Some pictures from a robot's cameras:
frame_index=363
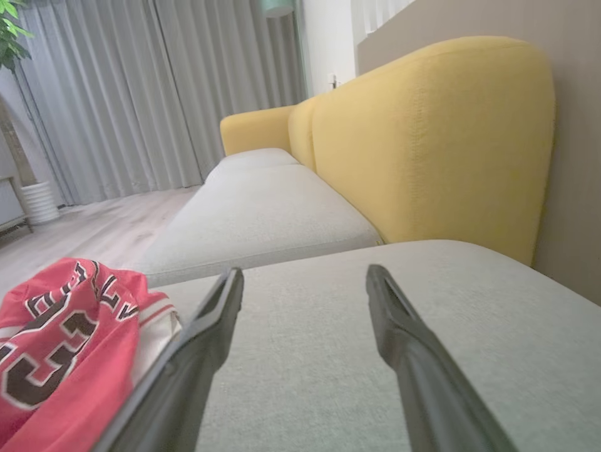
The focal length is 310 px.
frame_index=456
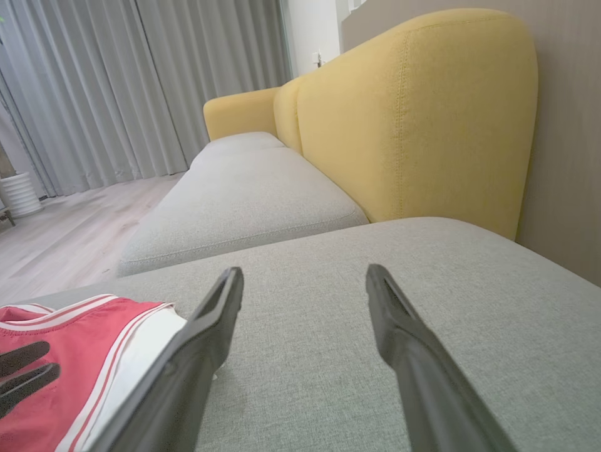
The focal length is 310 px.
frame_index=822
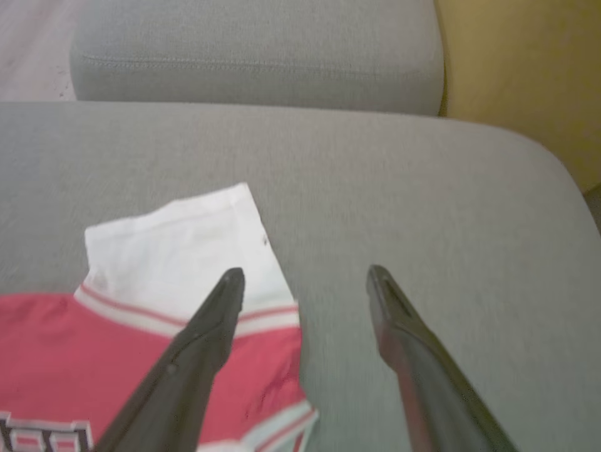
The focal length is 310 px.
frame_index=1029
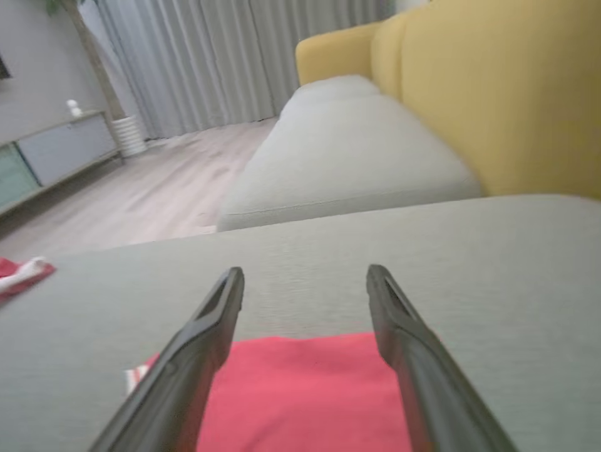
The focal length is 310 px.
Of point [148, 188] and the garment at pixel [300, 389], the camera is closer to the garment at pixel [300, 389].
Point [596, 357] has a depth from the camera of 20.5 cm.
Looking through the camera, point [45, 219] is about 198.2 cm away.
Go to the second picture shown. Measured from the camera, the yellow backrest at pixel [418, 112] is 56.5 cm away.
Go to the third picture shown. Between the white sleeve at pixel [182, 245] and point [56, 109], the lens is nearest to the white sleeve at pixel [182, 245].
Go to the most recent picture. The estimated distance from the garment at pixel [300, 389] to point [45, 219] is 244.5 cm.
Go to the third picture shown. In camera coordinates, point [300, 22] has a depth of 44.4 cm.
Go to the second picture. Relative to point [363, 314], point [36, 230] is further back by 198.0 cm.
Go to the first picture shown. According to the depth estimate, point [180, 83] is 338.9 cm from the camera.
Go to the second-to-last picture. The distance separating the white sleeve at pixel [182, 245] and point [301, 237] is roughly 9.8 cm.
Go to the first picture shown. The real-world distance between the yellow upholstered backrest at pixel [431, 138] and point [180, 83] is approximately 347.5 cm.
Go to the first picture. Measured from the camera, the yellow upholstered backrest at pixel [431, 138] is 57.1 cm away.
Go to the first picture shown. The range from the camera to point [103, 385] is 21.3 cm.
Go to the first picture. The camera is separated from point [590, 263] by 55.7 cm.
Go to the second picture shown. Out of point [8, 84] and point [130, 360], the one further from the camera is point [8, 84].
